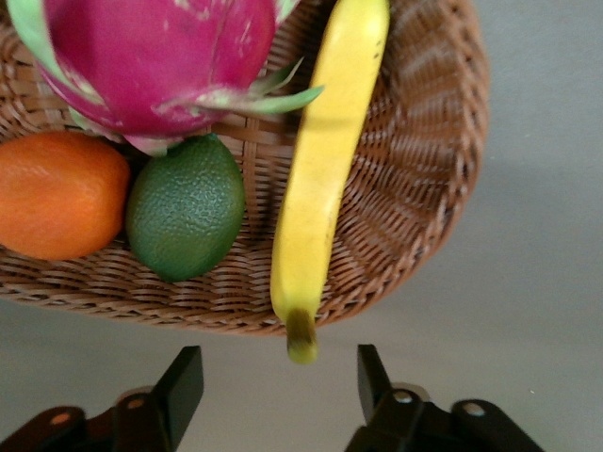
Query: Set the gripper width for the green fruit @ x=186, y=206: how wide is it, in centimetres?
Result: 7.3 cm
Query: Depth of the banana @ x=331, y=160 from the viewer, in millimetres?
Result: 199 mm
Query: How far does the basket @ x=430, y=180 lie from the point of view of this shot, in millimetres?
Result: 213 mm
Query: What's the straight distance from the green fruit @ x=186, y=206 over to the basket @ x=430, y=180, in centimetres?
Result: 13.9 cm
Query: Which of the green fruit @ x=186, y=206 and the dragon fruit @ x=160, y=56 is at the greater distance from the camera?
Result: The green fruit
